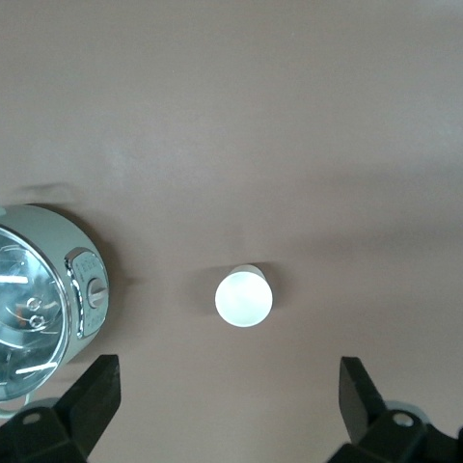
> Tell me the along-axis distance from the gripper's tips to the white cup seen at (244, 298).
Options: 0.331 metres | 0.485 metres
0.331 metres
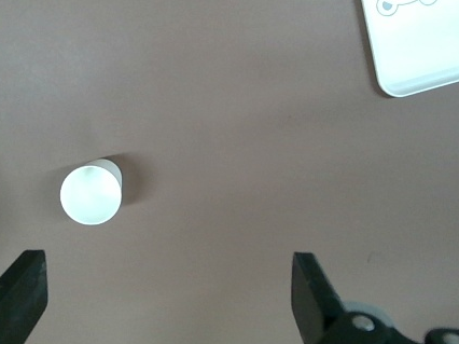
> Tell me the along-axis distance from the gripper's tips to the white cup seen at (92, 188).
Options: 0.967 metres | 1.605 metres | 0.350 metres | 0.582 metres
0.350 metres
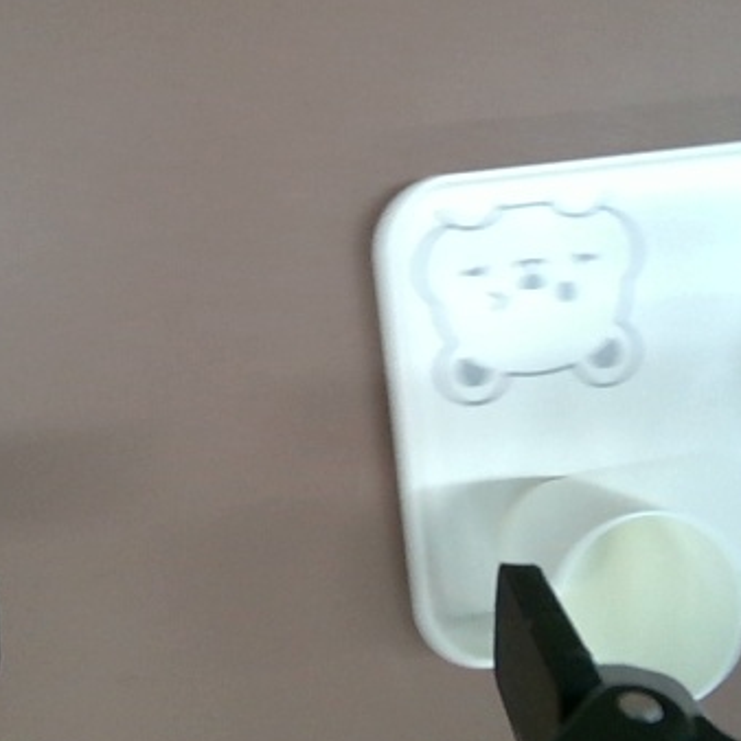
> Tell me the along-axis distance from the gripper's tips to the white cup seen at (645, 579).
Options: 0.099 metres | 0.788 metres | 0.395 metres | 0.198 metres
0.198 metres
